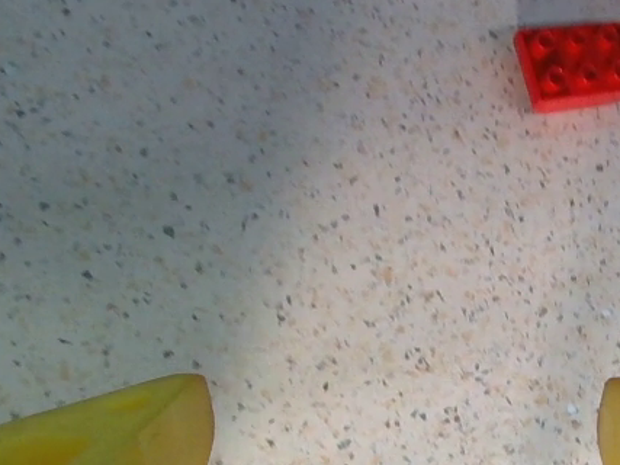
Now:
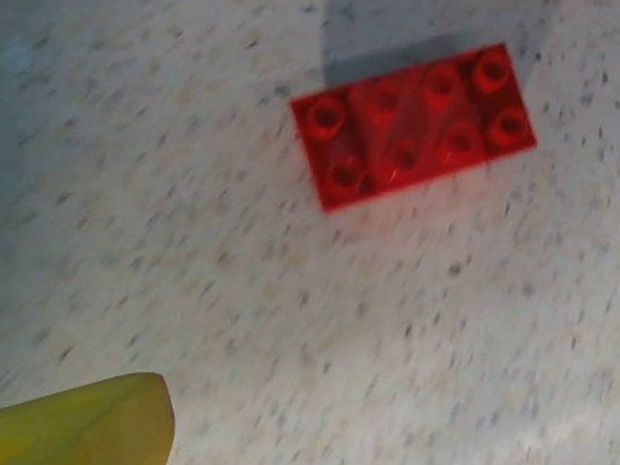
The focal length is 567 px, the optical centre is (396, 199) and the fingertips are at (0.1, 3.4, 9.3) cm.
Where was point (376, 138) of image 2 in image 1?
[571, 61]
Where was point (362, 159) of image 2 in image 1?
[564, 72]
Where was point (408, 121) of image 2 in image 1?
[590, 53]
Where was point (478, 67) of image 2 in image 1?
out of view
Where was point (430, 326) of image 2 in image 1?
[585, 202]
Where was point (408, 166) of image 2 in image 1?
[592, 80]
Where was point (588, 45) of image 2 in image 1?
out of view
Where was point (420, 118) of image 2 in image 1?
[595, 54]
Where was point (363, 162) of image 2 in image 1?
[565, 73]
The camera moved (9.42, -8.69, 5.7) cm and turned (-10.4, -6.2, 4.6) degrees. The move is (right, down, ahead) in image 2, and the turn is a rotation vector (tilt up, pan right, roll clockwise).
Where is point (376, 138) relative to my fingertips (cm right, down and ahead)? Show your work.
In image 1: (571, 61)
Lens distortion: small
Corrected for the turn = (571, 61) rotated by (10.4, 6.2, -4.6) degrees = (638, -81)
Shift in x = 638 − 376 = 262 px
Pixels from centre = 638 − 396 = 242 px
Depth = (focal length × move right − pixels from centre × move ahead) ÷ shift = (567 × 9.42 − 242 × 5.7) ÷ 262 = (5341.14 − 1379.4) ÷ 262 = 3961.74 ÷ 262 = 15.1 cm
Right of the camera = (x − centre x) × depth ÷ focal length = (376 − 396) × 15.1 ÷ 567 = -0.5 cm
Down from the camera = (y − centre y) × depth ÷ focal length = (138 − 199) × 15.1 ÷ 567 = -1.6 cm
Offset = (right, down, depth) − fingertips = (-0.5, -1.6, 15.1) − (0.1, 3.4, 9.3) = (-0.6, -5.0, 5.8) cm
Between the fingers? no
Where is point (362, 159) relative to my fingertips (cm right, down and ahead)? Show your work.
In image 1: (564, 72)
Lens distortion: small
Corrected for the turn = (564, 72) rotated by (10.4, 6.2, -4.6) degrees = (630, -67)
Shift in x = 630 − 362 = 268 px
Pixels from centre = 630 − 396 = 234 px
Depth = (focal length × move right − pixels from centre × move ahead) ÷ shift = (567 × 9.42 − 234 × 5.7) ÷ 268 = (5341.14 − 1333.8) ÷ 268 = 4007.34 ÷ 268 = 15.0 cm
Right of the camera = (x − centre x) × depth ÷ focal length = (362 − 396) × 15.0 ÷ 567 = -0.9 cm
Down from the camera = (y − centre y) × depth ÷ focal length = (159 − 199) × 15.0 ÷ 567 = -1.1 cm
Offset = (right, down, depth) − fingertips = (-0.9, -1.1, 15.0) − (0.1, 3.4, 9.3) = (-1.0, -4.5, 5.7) cm
Between the fingers? no
